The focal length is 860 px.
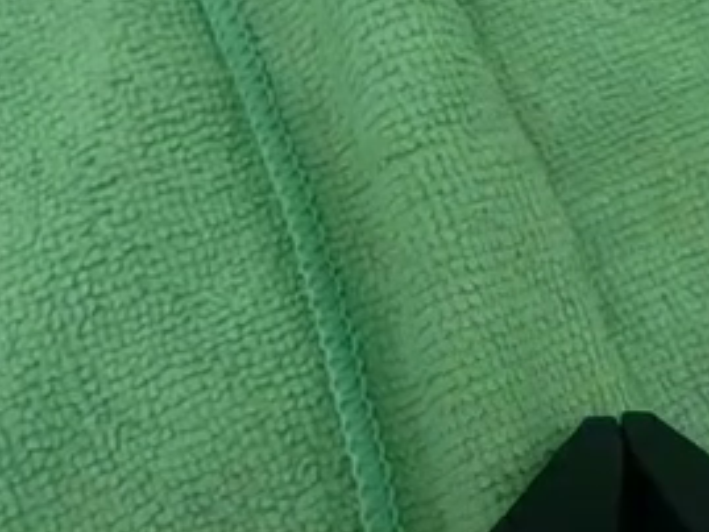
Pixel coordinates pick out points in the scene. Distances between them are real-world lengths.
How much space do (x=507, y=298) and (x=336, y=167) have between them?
0.101 ft

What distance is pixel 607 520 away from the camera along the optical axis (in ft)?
0.23

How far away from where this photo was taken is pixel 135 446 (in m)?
0.12

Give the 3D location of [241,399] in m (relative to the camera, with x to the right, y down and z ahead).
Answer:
(-0.014, 0.018, 0.119)

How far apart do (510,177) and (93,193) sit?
0.06 metres

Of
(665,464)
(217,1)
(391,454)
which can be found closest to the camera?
(665,464)

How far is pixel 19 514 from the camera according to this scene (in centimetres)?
11.9

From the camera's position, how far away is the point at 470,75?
4.70 inches

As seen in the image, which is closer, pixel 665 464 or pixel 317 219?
pixel 665 464

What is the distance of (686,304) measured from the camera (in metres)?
0.11

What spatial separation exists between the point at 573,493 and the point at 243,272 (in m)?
0.06

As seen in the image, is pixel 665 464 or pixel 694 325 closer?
pixel 665 464

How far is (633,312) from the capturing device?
0.11 meters

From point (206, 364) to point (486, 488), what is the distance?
1.65 inches

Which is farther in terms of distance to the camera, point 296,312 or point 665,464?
point 296,312

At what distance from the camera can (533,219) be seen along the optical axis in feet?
0.37

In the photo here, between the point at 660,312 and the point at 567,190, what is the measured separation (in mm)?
22

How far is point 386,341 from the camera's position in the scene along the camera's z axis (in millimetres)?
113

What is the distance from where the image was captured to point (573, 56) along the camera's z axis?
127 millimetres

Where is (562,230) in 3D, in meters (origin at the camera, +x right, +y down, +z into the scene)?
(0.029, -0.005, 0.115)

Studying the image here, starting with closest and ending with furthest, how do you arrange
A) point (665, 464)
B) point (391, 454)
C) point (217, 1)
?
point (665, 464), point (391, 454), point (217, 1)

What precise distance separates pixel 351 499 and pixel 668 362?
4.6 centimetres

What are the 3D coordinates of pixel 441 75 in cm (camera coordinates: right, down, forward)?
(1.2, -2.6, 11.8)
